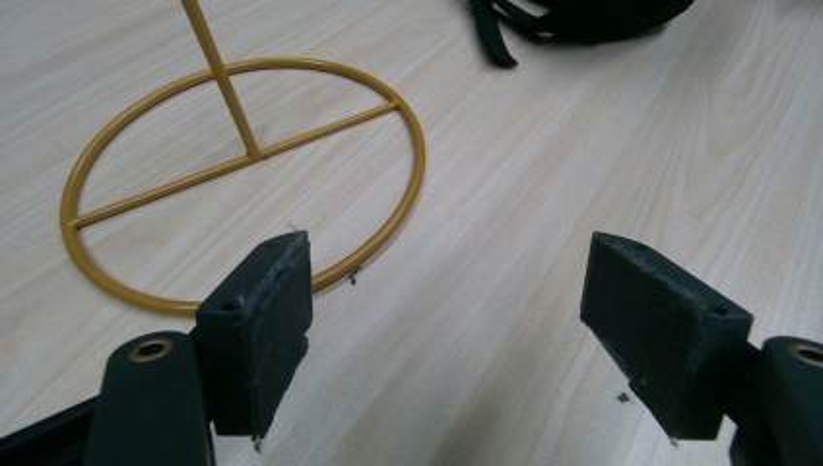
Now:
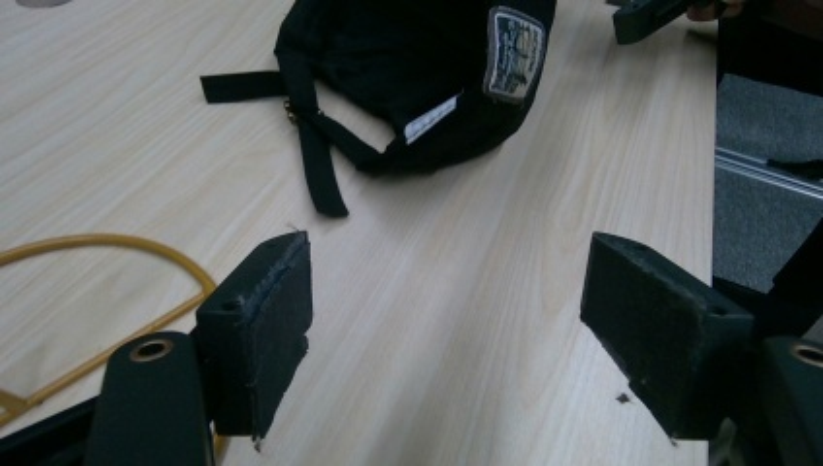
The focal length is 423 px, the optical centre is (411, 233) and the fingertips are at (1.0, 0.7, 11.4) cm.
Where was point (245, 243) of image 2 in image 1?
[424, 78]
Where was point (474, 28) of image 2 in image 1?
out of view
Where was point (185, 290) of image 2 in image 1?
[373, 102]
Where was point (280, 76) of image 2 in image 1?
out of view
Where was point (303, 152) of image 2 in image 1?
[475, 17]
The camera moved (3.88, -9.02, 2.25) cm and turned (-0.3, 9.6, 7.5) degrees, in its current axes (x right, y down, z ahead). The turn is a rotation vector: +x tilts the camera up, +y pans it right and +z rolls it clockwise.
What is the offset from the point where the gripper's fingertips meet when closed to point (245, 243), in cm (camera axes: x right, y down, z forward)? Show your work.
Same point in image 1: (424, 78)
Lens distortion: small
Corrected for the turn = (424, 78) rotated by (0.3, -9.6, -7.5) degrees = (332, 78)
Parallax in y = 78 - 243 = -165 px
Pixels from centre = 78 - 233 = -155 px
Depth = (focal length * move down - pixels from centre * move ahead) / parallax = (423 * (-9.02) - (-155) * 2.25) / (-165) = (-3815.46 - (-348.75)) / (-165) = -3466.71 / (-165) = 21.0 cm
Right of the camera = (x - centre x) * depth / focal length = (245 - 411) * 21.0 / 423 = -8.2 cm
Down from the camera = (y - centre y) * depth / focal length = (243 - 233) * 21.0 / 423 = 0.5 cm
From the fingertips = (right, down, depth) - fingertips = (-8.2, 0.5, 21.0) - (1.0, 0.7, 11.4) = (-9.2, -0.2, 9.6) cm
Is that point where the fingertips would close? no
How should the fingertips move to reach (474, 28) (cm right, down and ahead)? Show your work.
Same point in image 1: out of view, so can't triangulate
Depth by eye ≈ 30.6 cm
Right of the camera ≈ 4.6 cm
Down from the camera ≈ -15.0 cm
From the fingertips = (right, down, depth) - fingertips = (4.6, -15.0, 30.6) - (1.0, 0.7, 11.4) = (3.6, -15.7, 19.2) cm
Is that point where the fingertips would close? no
